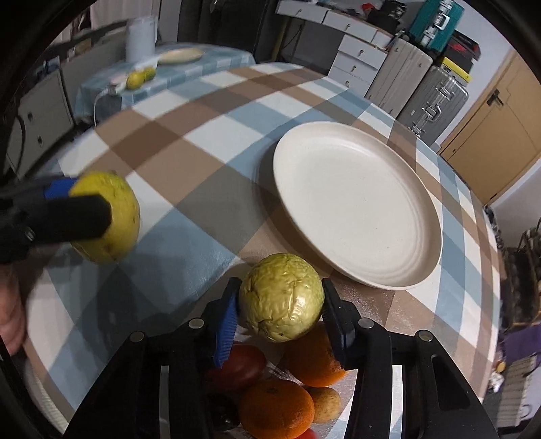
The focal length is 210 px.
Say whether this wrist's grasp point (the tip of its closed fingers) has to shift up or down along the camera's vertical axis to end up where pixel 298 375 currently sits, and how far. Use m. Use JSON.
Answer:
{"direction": "down", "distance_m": 0.044}

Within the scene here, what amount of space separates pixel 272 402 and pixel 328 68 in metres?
2.46

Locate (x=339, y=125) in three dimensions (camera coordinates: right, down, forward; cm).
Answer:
(7.2, -13.3, 22.3)

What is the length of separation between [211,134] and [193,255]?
0.14 metres

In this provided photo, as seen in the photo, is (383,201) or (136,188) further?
(383,201)

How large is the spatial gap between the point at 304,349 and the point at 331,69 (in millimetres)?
1914

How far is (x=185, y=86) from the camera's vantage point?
0.25 m

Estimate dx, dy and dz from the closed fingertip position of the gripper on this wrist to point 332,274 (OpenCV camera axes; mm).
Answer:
(40, -4, 30)

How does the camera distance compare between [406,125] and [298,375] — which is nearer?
[298,375]

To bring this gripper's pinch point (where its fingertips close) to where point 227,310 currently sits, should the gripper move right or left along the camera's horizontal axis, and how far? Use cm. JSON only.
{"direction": "left", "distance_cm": 2.3}

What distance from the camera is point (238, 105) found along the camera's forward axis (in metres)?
0.24

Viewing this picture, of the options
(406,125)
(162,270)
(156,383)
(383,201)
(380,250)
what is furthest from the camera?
(406,125)

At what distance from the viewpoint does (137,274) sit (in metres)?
0.12

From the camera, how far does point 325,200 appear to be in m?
0.19

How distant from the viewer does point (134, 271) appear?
12.1cm

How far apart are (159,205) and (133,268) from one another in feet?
0.19

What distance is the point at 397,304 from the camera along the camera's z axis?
161 millimetres

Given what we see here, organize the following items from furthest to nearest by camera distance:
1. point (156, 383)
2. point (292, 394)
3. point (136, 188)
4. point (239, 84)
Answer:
1. point (239, 84)
2. point (136, 188)
3. point (292, 394)
4. point (156, 383)

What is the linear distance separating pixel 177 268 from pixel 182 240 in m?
0.02

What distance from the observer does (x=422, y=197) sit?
0.702 feet

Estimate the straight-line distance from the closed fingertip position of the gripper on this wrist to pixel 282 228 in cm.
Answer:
5.6

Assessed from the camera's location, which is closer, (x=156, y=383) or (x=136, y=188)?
(x=156, y=383)

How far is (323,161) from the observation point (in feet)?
0.70

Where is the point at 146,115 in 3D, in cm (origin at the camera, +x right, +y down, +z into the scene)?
(-17.5, -15.5, 19.7)

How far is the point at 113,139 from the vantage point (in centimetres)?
16.8

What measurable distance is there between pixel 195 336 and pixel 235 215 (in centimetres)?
11.0

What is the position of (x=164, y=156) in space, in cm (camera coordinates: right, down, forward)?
(-11.5, -7.7, 17.3)
